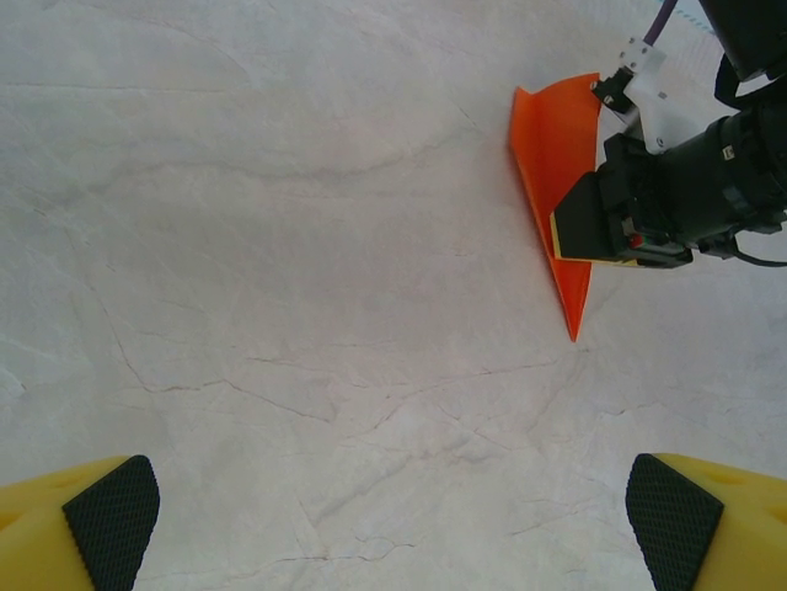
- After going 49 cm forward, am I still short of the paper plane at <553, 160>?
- nope
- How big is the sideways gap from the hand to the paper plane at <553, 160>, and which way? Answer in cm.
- Best guess: 12.7 cm to the right.
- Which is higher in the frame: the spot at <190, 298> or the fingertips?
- In the frame, the spot at <190, 298> appears higher than the fingertips.
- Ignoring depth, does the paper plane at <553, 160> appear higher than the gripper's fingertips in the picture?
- Yep.
